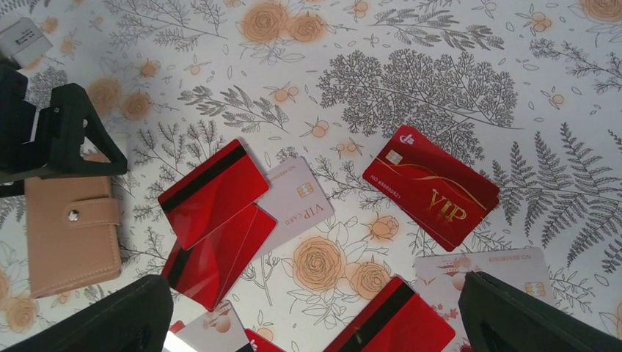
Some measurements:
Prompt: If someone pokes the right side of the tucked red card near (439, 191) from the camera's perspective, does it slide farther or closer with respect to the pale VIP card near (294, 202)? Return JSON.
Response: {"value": "closer"}

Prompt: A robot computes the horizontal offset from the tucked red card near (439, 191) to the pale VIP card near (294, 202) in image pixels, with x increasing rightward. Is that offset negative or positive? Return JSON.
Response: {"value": "negative"}

